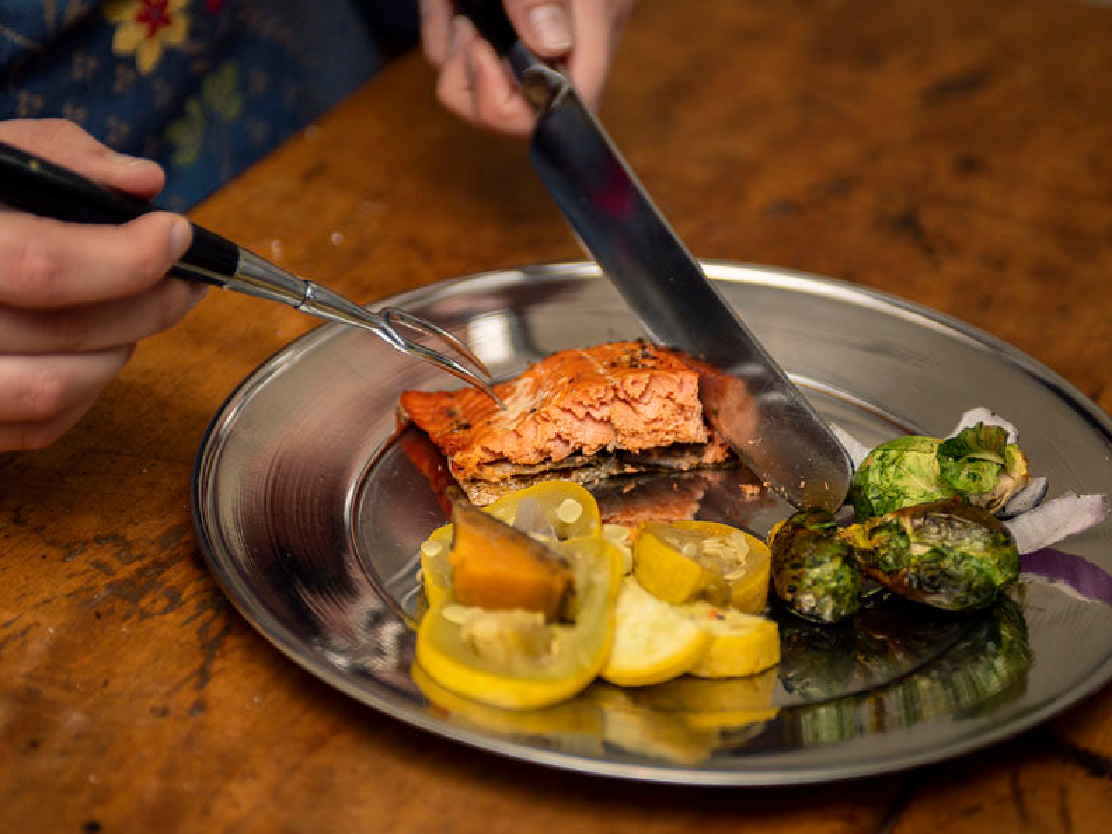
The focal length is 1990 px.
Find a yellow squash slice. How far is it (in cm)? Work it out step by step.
Pixel: (526, 639)
Edge pixels: (432, 679), (616, 595)
Apparent span = √((616 - 432)² + (679 - 595)²) = 202 px
Actual span ≈ 5.6 cm
Depth = focal length × actual span / apparent span = 1990 × 5.6 / 202 = 55.2 cm
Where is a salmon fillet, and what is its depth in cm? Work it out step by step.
Pixel: (574, 419)
Edge pixels: (429, 436), (703, 405)
Apparent span = √((703 - 429)² + (436 - 405)²) = 276 px
Actual span ≈ 9.2 cm
Depth = focal length × actual span / apparent span = 1990 × 9.2 / 276 = 66.3 cm
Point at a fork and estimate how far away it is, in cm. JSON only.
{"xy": [204, 257], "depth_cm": 57.8}
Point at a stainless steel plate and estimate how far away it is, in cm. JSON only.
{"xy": [833, 687], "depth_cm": 56.5}
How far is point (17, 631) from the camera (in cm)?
58.9
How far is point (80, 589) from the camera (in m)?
0.60
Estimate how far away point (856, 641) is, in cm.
58.2
